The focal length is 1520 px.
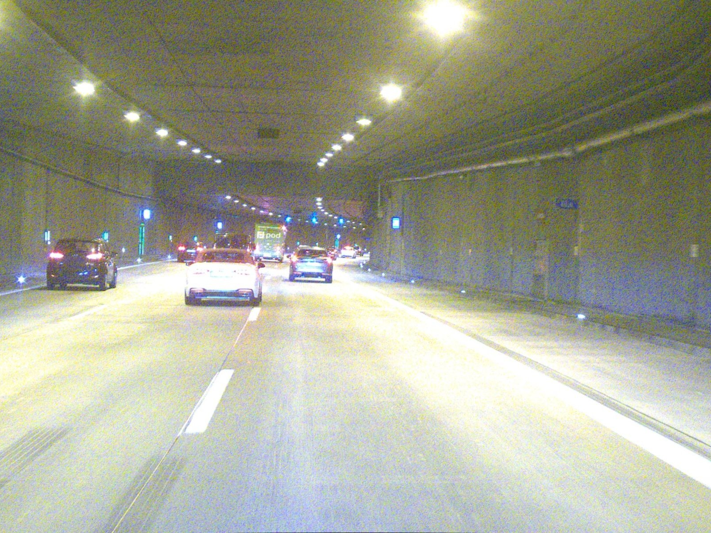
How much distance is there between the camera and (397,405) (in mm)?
14757

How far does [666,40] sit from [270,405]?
471 inches

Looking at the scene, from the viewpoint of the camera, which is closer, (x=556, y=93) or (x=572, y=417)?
(x=572, y=417)

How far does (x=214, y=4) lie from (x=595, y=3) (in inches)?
219

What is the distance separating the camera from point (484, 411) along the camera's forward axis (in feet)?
47.1

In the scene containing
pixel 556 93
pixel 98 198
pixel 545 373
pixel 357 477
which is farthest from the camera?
pixel 98 198

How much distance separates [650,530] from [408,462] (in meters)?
2.79

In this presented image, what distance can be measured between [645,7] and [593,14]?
2.65ft

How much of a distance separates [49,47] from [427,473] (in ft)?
63.3

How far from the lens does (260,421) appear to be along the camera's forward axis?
13279 mm

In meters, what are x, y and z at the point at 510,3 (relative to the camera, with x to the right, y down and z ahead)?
(2.24, -3.79, 22.06)

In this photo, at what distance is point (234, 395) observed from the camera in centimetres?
1565

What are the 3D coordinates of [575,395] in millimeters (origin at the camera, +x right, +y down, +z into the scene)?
(2301, 1341, 15935)

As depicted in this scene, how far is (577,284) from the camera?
3671cm

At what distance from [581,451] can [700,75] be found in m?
13.5

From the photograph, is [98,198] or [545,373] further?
[98,198]

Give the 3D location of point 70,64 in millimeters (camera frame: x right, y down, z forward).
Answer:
(-5744, -4045, 30634)

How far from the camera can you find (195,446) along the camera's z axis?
1178 cm

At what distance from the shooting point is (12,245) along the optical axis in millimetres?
49900

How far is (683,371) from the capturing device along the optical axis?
19353 millimetres

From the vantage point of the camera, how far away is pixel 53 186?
57694 mm

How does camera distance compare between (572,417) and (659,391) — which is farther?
(659,391)

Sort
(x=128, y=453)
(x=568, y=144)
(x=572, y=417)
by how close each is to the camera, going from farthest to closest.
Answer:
(x=568, y=144) → (x=572, y=417) → (x=128, y=453)
